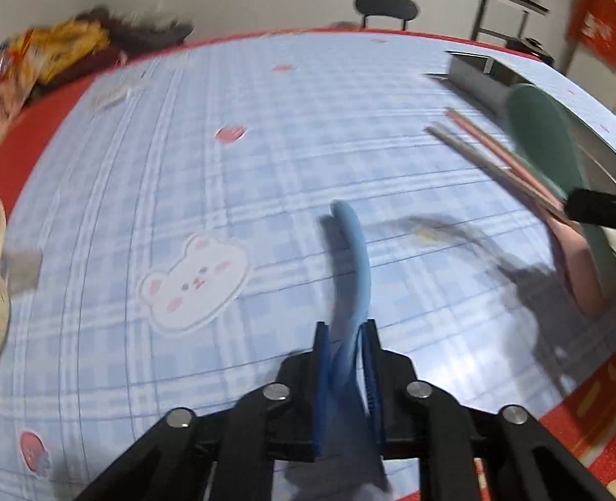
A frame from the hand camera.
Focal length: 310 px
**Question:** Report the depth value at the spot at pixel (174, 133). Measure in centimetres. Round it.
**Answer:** Maybe 25 centimetres.

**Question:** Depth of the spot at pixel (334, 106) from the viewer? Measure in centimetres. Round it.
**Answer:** 27 centimetres or so.

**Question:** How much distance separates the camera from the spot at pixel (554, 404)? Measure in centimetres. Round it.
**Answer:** About 11 centimetres from the camera.

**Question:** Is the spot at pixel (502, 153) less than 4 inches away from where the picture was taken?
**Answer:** No

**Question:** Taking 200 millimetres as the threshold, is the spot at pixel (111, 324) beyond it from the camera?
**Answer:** No

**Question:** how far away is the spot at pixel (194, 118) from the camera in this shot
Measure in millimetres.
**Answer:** Somewhere near 265 millimetres.

